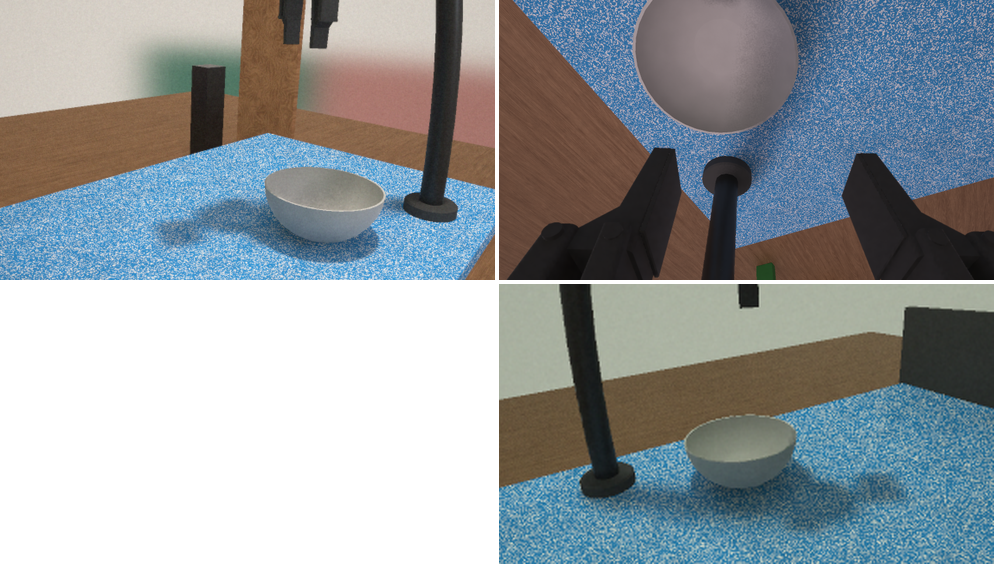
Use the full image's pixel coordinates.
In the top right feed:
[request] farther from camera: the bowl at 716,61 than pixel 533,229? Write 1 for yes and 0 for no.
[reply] 0
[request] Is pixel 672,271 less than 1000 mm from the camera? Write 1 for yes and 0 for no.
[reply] 0
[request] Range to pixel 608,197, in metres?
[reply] ~1.809 m.
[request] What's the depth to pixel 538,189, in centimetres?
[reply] ~176.5 cm.
